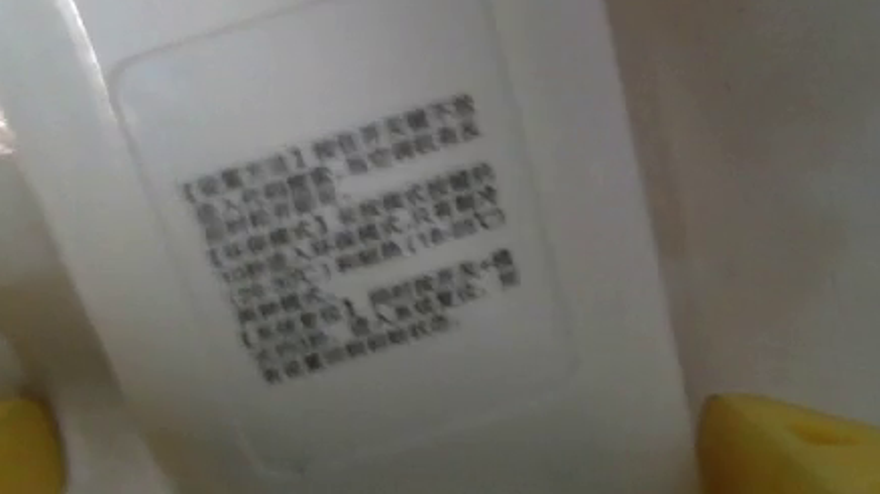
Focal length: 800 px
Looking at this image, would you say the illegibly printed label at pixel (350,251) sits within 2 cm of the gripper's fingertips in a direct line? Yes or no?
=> no
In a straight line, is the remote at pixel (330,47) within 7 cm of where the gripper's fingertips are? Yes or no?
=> yes
